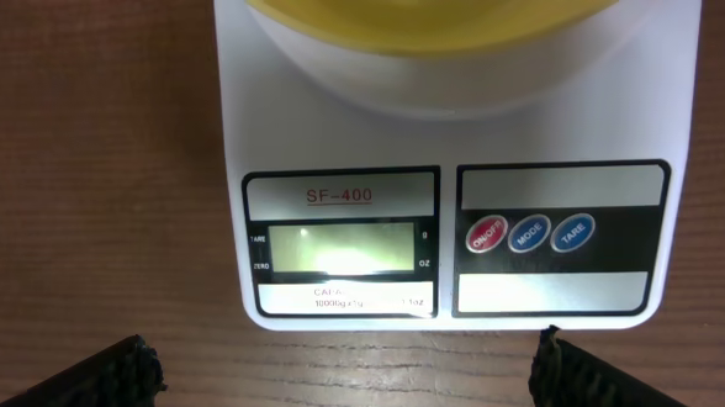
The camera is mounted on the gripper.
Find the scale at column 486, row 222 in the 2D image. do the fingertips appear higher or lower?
The fingertips are lower in the 2D image.

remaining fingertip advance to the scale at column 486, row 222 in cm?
5.3 cm from the fingertips.

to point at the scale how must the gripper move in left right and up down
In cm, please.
Needs 4.9 cm right and 1.2 cm up to point at the scale.

